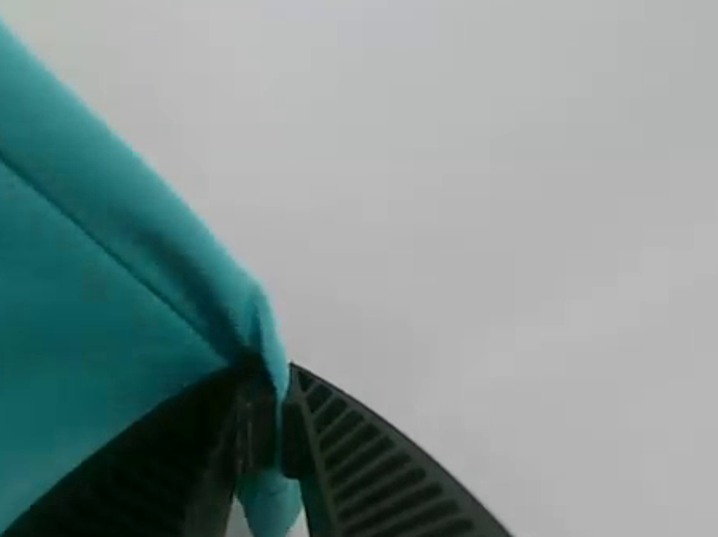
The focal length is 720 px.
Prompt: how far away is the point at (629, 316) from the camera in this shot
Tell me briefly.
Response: Somewhere near 58.6 centimeters.

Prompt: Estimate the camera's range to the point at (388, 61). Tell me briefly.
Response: 56.8 centimeters, roughly.

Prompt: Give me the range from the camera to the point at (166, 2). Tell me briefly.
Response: Approximately 54.7 centimeters.

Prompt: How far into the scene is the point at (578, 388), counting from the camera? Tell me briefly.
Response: Somewhere near 59.7 centimeters.

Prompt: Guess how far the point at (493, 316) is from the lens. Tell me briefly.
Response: 60.6 centimeters or so.

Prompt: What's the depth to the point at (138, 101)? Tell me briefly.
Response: Around 56.7 centimeters.

